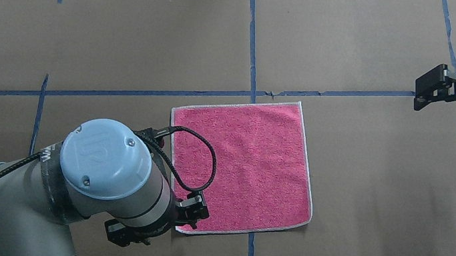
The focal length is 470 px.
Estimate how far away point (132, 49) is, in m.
0.930
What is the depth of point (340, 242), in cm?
79.4
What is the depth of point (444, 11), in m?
0.974
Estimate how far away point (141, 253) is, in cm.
78.9
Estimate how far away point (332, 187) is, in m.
0.832
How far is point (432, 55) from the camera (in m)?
0.932
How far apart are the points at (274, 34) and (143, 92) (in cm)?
28.5
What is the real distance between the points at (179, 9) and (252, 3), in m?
0.152
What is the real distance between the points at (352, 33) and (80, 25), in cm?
55.1
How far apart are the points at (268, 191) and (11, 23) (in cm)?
62.6
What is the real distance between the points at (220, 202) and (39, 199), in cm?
39.8
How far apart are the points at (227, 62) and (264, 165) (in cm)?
22.9
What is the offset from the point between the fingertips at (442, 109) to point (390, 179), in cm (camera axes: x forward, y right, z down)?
10.4, -5.4, 11.6
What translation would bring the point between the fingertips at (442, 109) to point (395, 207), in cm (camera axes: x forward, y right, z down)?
8.6, -4.9, 16.5
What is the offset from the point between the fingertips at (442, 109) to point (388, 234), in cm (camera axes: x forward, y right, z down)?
6.6, -6.6, 20.9
